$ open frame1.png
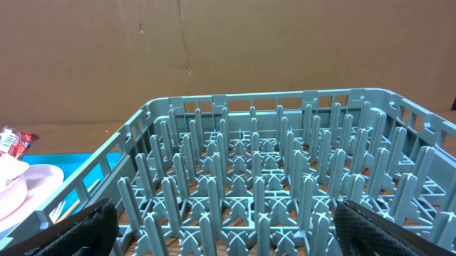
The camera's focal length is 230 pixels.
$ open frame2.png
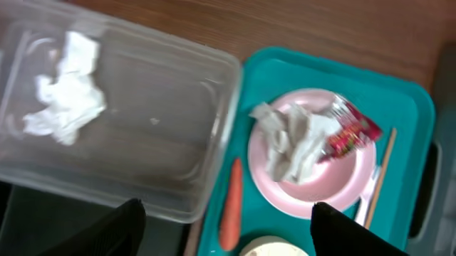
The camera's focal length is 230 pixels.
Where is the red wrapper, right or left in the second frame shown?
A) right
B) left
A

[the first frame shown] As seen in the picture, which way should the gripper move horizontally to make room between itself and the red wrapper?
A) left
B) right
B

